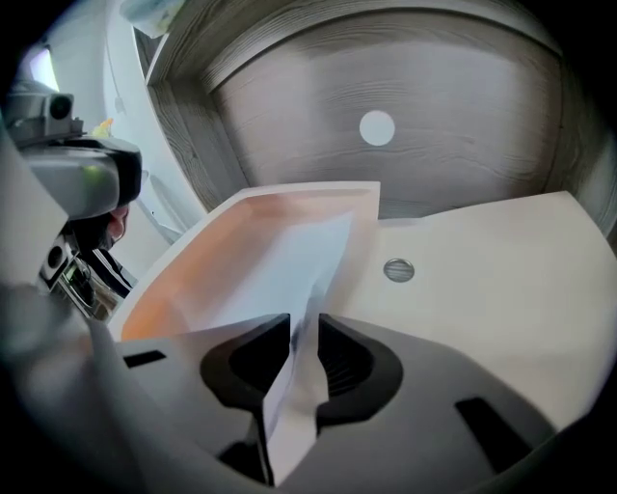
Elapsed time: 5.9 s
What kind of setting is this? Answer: It looks like a pale surface in front of a grey wood-grain panel, indoors.
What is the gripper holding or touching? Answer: A thin white sheet-like item
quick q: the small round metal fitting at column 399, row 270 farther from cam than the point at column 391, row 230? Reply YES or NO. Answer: NO
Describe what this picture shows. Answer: A gripper with grey and black jaws holds a thin white piece near an open, shallow container with an orange-tinted inside, with a pale surface and a wood-grain panel behind it.
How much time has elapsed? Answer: 5.9 s
